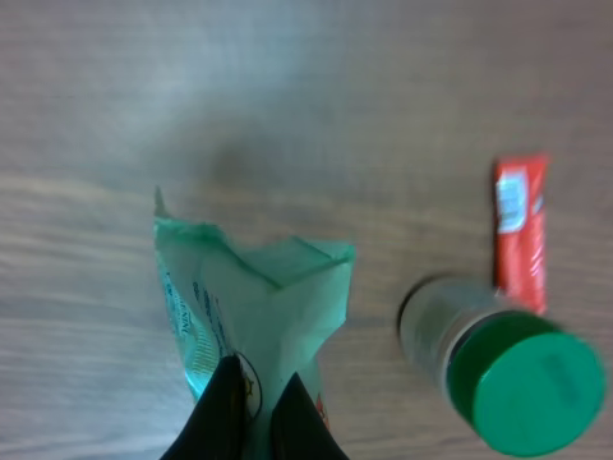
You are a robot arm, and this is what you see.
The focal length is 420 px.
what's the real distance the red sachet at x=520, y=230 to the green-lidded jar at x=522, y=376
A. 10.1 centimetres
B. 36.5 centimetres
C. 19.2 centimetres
A
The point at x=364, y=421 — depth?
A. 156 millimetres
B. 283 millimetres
B
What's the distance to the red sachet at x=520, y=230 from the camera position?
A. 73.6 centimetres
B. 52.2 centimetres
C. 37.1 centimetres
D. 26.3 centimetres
D
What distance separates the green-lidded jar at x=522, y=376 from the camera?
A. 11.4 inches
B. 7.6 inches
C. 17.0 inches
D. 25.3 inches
B
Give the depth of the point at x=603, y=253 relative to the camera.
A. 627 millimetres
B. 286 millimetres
B
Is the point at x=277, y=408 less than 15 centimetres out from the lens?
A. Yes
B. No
A
